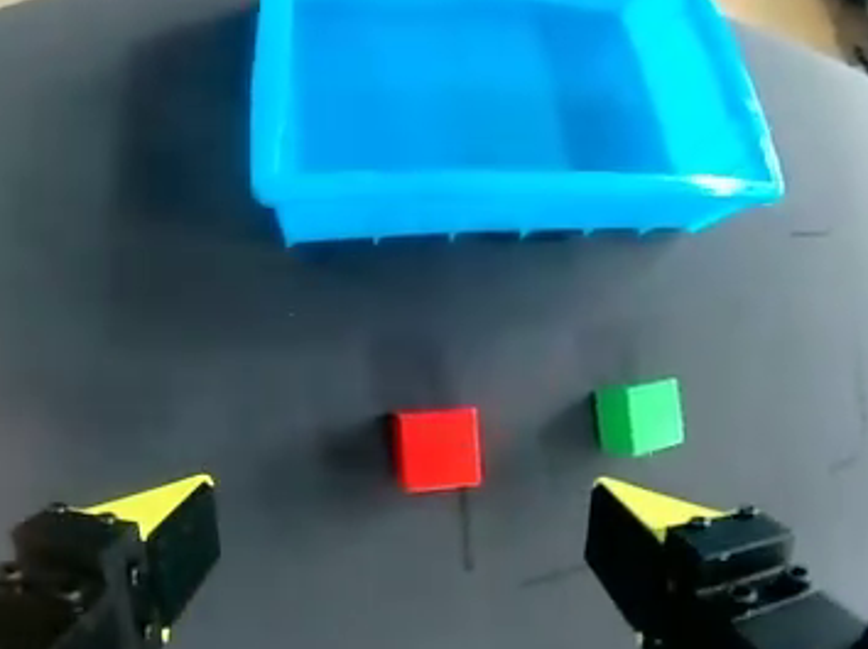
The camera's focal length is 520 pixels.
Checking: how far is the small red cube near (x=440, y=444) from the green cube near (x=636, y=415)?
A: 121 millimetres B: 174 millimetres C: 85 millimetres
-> C: 85 millimetres
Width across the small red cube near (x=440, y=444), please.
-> 32 millimetres
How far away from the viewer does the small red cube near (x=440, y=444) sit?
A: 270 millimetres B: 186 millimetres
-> B: 186 millimetres
